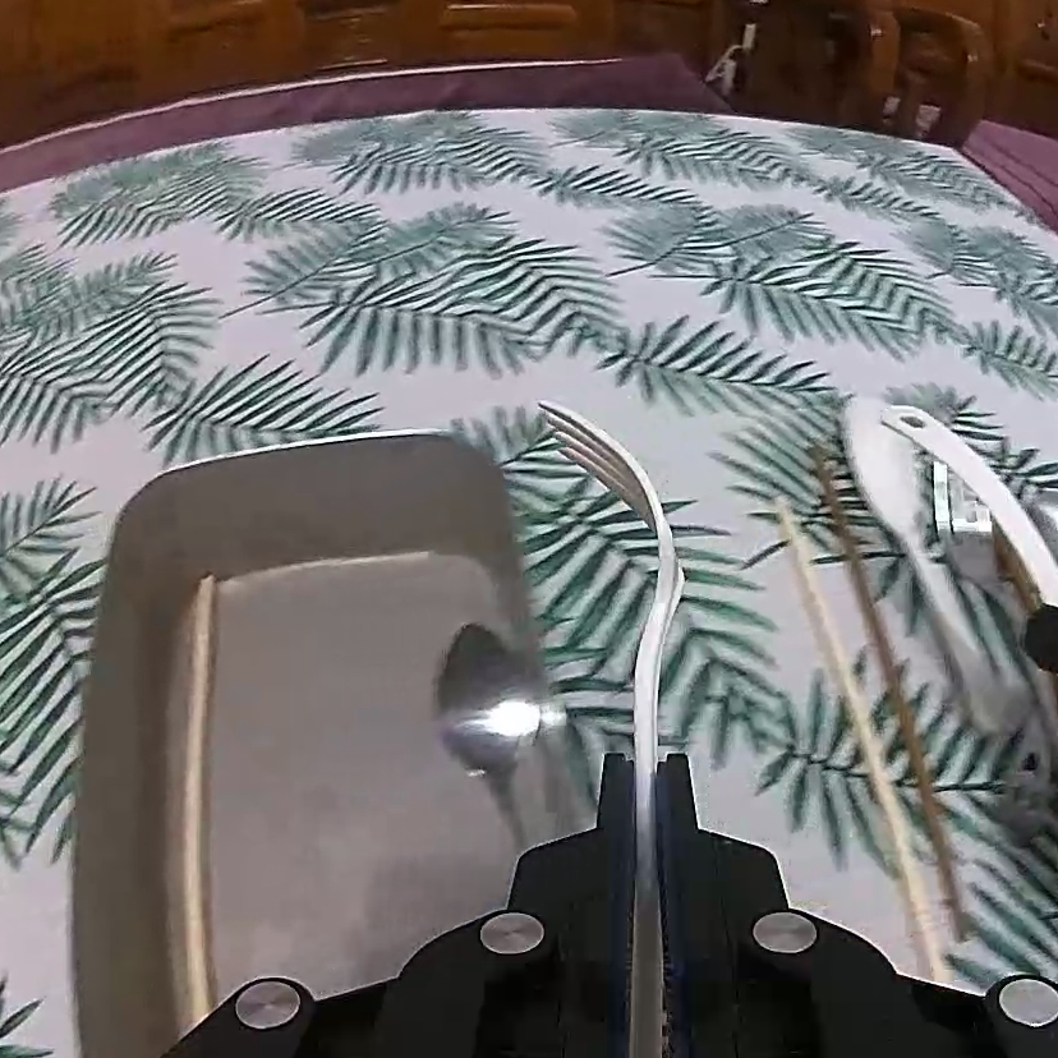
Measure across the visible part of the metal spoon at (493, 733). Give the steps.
True span: about 2.8 cm
Edges: (437, 725), (533, 740)
Apparent span = sqrt((533 - 437)^2 + (740 - 725)^2) = 97 px
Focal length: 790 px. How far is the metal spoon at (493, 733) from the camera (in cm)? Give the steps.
Distance = focal length * true span / apparent span = 790 * 2.8 / 97 = 22.8 cm
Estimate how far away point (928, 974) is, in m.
0.200
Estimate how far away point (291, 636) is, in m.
0.240
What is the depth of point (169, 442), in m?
0.291
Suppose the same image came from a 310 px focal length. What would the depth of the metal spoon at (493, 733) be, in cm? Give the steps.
Distance = focal length * true span / apparent span = 310 * 2.8 / 97 = 8.9 cm
